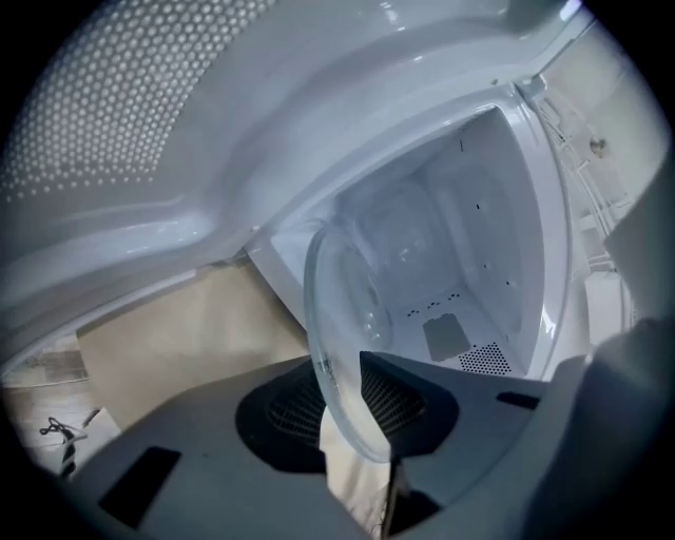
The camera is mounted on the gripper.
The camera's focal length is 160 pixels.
depth gap the surface at (421, 245) vs the surface at (209, 353) ... 24.0 cm
depth gap the surface at (455, 267) vs the surface at (382, 149) ... 24.2 cm
depth gap the surface at (450, 255) vs the surface at (372, 142) ... 24.2 cm
range to the surface at (362, 207) ... 32.1 cm
